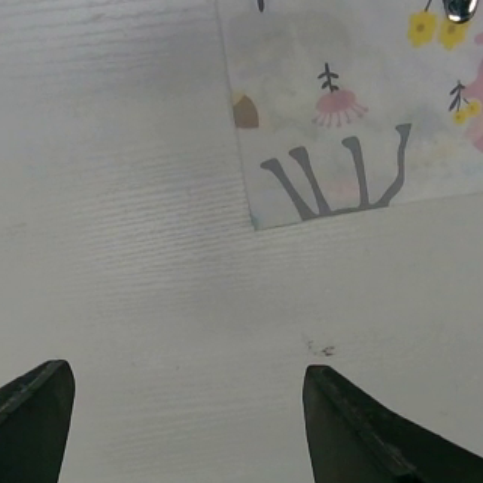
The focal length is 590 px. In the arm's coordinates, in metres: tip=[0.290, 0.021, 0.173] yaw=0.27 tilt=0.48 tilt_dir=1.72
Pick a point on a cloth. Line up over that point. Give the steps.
Cloth: pixel (373, 103)
Spot straight below the gripper: (179, 217)
Gap right in the picture ≈ 0.091 m
Gap up in the picture ≈ 0.055 m
Picture right, in the arm's axes = (cos(yaw), sin(yaw)) = (cos(0.27), sin(0.27)) = (0.964, 0.267)
Picture up, in the arm's axes = (-sin(yaw), cos(yaw)) = (-0.267, 0.964)
Move = gap right · picture right + gap up · picture up = 0.091 · (0.964, 0.267) + 0.055 · (-0.267, 0.964) = (0.073, 0.077) m
New position = tip + move = (0.290, 0.021) + (0.073, 0.077) = (0.363, 0.098) m
Distance to move = √(0.073² + 0.077²) = 0.106 m
Lined up already (within 0.02 m)? 0.106 ≥ 0.02, so no
